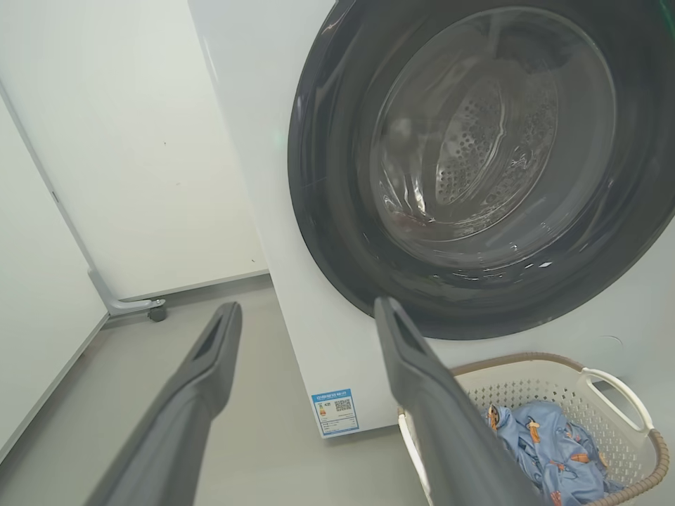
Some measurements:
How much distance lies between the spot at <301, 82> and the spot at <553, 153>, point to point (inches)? Approx. 13.6 in
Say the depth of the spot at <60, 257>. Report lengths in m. Approx. 0.835 m
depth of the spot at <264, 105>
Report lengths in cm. Approx. 36.5 cm
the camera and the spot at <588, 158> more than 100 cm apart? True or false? False
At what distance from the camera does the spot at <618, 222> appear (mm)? Approx. 458 mm
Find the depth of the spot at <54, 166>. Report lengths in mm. Approx. 844 mm
